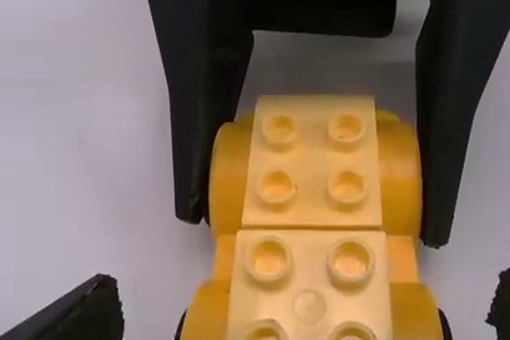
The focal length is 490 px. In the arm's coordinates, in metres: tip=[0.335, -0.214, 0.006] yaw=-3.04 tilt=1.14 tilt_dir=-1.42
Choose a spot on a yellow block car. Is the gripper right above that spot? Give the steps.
Yellow block car: at (307, 304)
Where the gripper would land: (308, 302)
Gap right in the picture ≈ 0.000 m
Gap up in the picture ≈ 0.000 m
Picture right, in the arm's axes = (cos(yaw), sin(yaw)) = (cos(-3.04), sin(-3.04)) = (-0.995, -0.101)
Picture up, in the arm's axes = (-sin(yaw), cos(yaw)) = (0.101, -0.995)
Move = gap right * picture right + gap up * picture up = 0.000 * (-0.995, -0.101) + 0.000 * (0.101, -0.995) = (0.000, 0.000) m
Target = tip + move = (0.335, -0.214) + (0.000, 0.000) = (0.335, -0.214) m
Length of the move = sqrt(0.000^2 + 0.000^2) = 0.000 m
Lined up (within 0.02 m)? 0.000 < 0.02, so yes
